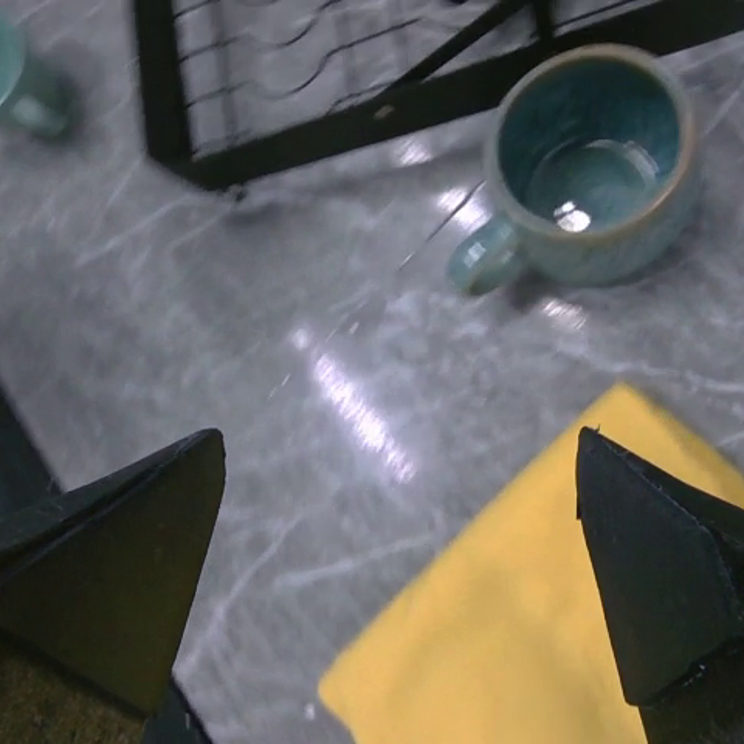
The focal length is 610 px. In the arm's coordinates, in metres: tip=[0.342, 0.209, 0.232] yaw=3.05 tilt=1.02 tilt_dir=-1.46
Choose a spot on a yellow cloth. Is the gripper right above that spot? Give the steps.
Yellow cloth: at (490, 651)
Where the gripper would land: (528, 441)
Offset right in the image ≈ -0.019 m
Offset up in the image ≈ -0.113 m
Image right, in the arm's axes = (cos(yaw), sin(yaw)) = (cos(3.05), sin(3.05)) = (-0.996, 0.091)
Image up, in the arm's axes = (-sin(yaw), cos(yaw)) = (-0.091, -0.996)
Move = offset right × image right + offset up × image up = -0.019 × (-0.996, 0.091) + (-0.113) × (-0.091, -0.996) = (0.029, 0.111) m
New position = tip + move = (0.342, 0.209) + (0.029, 0.111) = (0.371, 0.320) m
Length of the move = √(0.029² + 0.111²) = 0.115 m
Lined up (within 0.02 m)? 0.115 ≥ 0.02, so no
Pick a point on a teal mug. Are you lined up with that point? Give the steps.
Teal mug: at (594, 138)
Where the gripper would land: (528, 441)
Offset right in the image ≈ 0.045 m
Offset up in the image ≈ 0.171 m
Image right, in the arm's axes = (cos(yaw), sin(yaw)) = (cos(3.05), sin(3.05)) = (-0.996, 0.091)
Image up, in the arm's axes = (-sin(yaw), cos(yaw)) = (-0.091, -0.996)
Move = offset right × image right + offset up × image up = 0.045 × (-0.996, 0.091) + 0.171 × (-0.091, -0.996) = (-0.060, -0.166) m
New position = tip + move = (0.342, 0.209) + (-0.060, -0.166) = (0.282, 0.043) m
Length of the move = √((-0.060)² + (-0.166)²) = 0.177 m
Lined up (within 0.02 m)? 0.177 ≥ 0.02, so no
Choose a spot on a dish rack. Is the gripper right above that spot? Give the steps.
Dish rack: at (259, 89)
Where the gripper would land: (528, 441)
Offset right in the image ≈ -0.179 m
Offset up in the image ≈ 0.245 m
Image right, in the arm's axes = (cos(yaw), sin(yaw)) = (cos(3.05), sin(3.05)) = (-0.996, 0.091)
Image up, in the arm's axes = (-sin(yaw), cos(yaw)) = (-0.091, -0.996)
Move = offset right × image right + offset up × image up = -0.179 × (-0.996, 0.091) + 0.245 × (-0.091, -0.996) = (0.156, -0.260) m
New position = tip + move = (0.342, 0.209) + (0.156, -0.260) = (0.498, -0.051) m
Length of the move = √(0.156² + (-0.260)²) = 0.303 m
Lined up (within 0.02 m)? 0.303 ≥ 0.02, so no
